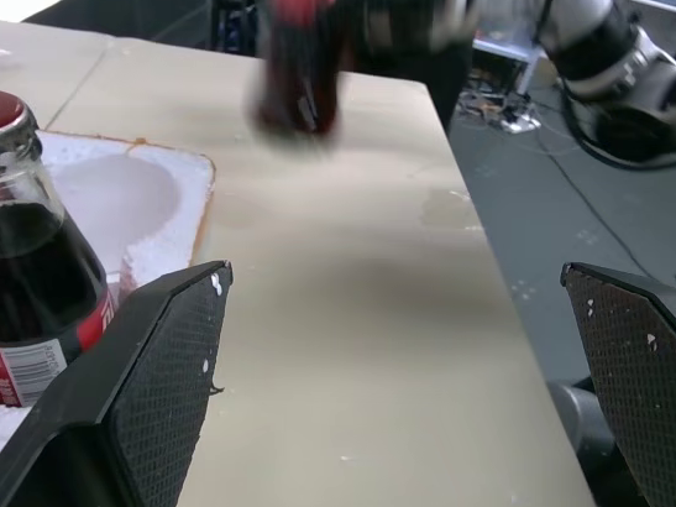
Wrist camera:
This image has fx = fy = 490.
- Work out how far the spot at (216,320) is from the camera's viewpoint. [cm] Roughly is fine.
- About 9 centimeters.
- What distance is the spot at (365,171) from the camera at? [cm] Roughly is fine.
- About 47 centimeters.
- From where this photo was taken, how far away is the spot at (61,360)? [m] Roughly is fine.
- About 0.17 meters.
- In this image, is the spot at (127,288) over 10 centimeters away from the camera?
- Yep.
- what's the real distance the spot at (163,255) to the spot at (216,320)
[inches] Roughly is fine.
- About 5 inches.
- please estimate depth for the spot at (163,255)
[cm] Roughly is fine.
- About 22 centimeters.
